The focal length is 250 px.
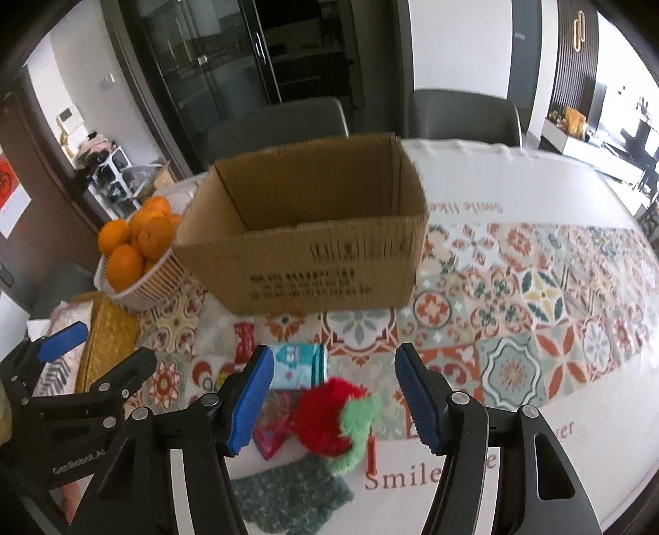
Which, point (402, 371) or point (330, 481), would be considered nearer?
point (402, 371)

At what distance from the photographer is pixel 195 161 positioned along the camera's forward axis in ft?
4.654

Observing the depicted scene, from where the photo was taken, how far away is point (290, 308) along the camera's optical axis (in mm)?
301

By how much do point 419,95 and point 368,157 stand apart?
1.415 feet

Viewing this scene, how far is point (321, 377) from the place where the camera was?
245mm

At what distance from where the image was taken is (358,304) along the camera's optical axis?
288 millimetres

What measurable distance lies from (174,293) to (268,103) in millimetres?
1308

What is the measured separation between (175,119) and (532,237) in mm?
1822

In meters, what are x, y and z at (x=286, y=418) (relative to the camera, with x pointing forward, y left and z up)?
(0.223, 0.047, -0.134)

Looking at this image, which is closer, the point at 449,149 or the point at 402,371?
the point at 402,371

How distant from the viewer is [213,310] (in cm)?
33.9

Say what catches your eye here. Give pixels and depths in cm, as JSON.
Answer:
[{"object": "dark green knitted cloth", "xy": [288, 490], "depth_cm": 18.5}, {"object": "open cardboard box", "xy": [313, 264], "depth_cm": 22.0}, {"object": "red plush toy", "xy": [319, 416], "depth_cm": 19.6}, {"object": "dining table", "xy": [515, 185], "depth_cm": 39.6}, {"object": "light blue tissue pack", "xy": [299, 366], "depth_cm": 25.2}]

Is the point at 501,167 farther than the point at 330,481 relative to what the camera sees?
Yes

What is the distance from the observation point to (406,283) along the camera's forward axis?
0.247 m

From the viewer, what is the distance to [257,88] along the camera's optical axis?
3.495 feet

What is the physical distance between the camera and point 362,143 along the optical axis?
25.8 cm

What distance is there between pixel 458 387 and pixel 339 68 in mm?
3217

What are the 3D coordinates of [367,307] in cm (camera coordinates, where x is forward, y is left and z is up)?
(29.6, -4.0, -2.8)
